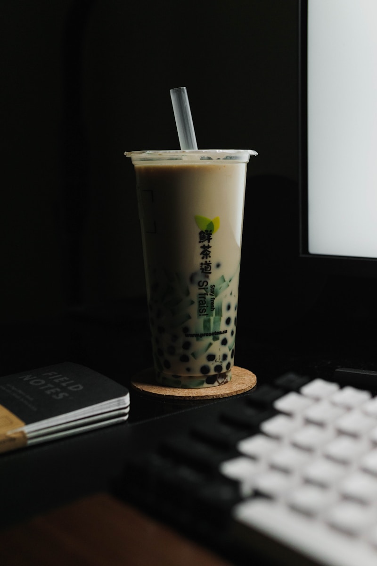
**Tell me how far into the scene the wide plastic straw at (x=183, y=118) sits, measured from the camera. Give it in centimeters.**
63 centimeters

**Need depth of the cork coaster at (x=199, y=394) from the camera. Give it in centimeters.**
60 centimeters

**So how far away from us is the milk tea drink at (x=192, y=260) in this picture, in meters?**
0.60 meters

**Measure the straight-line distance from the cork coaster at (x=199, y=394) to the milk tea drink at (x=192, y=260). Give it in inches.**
4 inches

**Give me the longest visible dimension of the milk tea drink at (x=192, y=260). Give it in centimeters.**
16 centimeters

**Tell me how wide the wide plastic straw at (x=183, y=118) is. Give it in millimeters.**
12 millimeters

